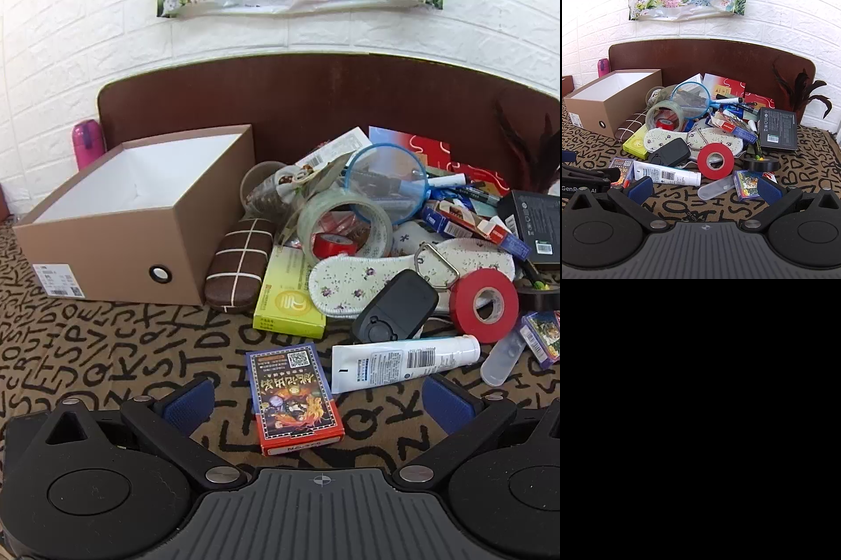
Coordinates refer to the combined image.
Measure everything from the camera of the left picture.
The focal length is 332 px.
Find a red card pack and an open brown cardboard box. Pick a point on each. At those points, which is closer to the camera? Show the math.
Red card pack: at (296, 397), depth ≈ 23.9 cm
Open brown cardboard box: at (139, 247), depth ≈ 28.3 cm
Compare the depths: 23.9 < 28.3
Closer: red card pack
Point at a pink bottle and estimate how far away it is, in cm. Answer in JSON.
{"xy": [88, 144], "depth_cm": 45.0}
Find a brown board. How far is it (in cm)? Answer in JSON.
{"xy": [327, 97], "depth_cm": 44.2}
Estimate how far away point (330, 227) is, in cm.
37.2
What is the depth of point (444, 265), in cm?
31.7
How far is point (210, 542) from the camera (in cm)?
3.9
